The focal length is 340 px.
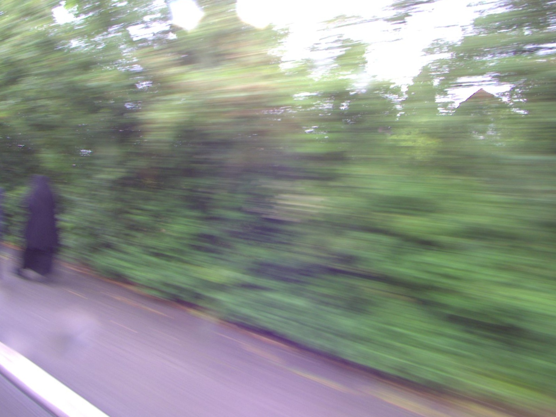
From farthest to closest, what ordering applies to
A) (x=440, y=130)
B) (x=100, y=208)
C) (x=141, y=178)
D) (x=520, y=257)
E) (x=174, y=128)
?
(x=100, y=208) → (x=141, y=178) → (x=174, y=128) → (x=520, y=257) → (x=440, y=130)

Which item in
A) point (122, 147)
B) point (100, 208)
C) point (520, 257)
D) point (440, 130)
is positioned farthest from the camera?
point (100, 208)

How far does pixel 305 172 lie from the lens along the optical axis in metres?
3.95

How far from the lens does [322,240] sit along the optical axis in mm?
3500

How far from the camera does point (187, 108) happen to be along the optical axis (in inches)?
157

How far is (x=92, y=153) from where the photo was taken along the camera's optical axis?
19.5 feet

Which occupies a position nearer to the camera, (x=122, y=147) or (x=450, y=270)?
(x=450, y=270)

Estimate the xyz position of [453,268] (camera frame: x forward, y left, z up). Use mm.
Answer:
(3106, -1584, -522)

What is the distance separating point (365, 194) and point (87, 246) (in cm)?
511

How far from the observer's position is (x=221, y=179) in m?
4.41

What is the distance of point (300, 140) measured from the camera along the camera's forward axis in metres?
3.47

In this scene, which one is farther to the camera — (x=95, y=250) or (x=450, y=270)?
(x=95, y=250)

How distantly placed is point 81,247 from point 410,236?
5.54m

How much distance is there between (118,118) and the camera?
18.4 ft

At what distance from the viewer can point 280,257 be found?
4.34 metres

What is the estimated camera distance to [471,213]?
308cm

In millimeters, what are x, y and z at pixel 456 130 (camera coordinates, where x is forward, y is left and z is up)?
(2806, -1439, 608)

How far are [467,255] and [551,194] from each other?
0.94 metres

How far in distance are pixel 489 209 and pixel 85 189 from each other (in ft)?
19.4

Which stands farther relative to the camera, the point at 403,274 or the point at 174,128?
the point at 174,128

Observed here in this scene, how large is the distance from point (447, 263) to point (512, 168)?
112cm

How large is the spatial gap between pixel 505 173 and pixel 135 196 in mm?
4894

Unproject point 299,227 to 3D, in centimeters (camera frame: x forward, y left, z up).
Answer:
(391, -24, -20)
